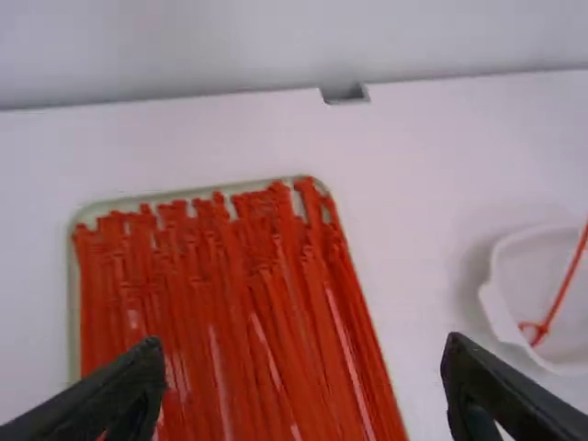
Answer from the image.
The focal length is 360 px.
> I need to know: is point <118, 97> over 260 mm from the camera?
Yes.
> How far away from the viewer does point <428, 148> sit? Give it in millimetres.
464
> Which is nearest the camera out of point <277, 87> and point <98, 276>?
point <98, 276>
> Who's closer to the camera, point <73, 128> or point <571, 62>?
point <73, 128>
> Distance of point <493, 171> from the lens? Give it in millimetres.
469
